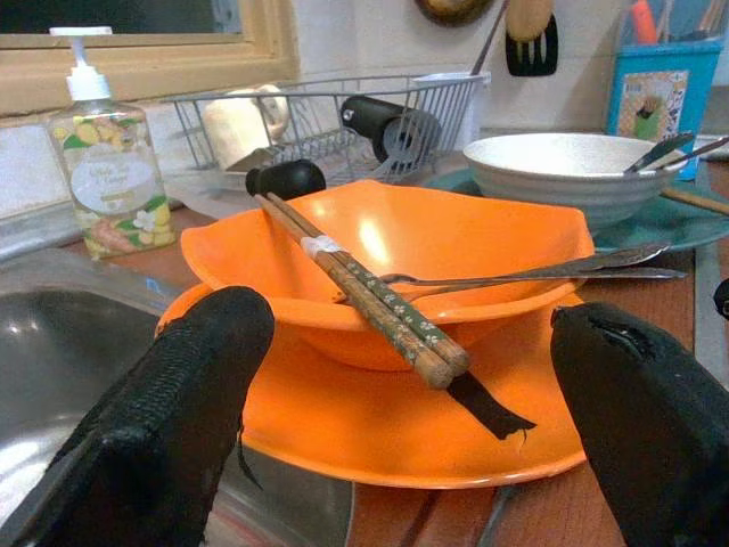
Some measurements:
Input: Guess how far the point at <300, 288> is from the lens. I need it in millimeters. Reply in plain English.
Output: The point at <300, 288> sits about 266 millimetres away.
Input: What depth does the camera see the point at <644, 400> at? I need it in millimeters. Reply in plain English.
Output: About 68 millimetres.
Input: How distant is the point at <300, 288> from the point at <426, 282>? I need it in millimeters. Reply in plain English.
Output: Roughly 76 millimetres in a straight line.
Input: Say the depth of the point at <703, 334>. I need it in millimeters. Reply in plain English.
Output: Estimated at 259 millimetres.
Input: Give the 3D distance separating the point at <644, 400> and the point at <424, 365>. I need it in millimeters. Reply in plain English.
Output: ~57 millimetres
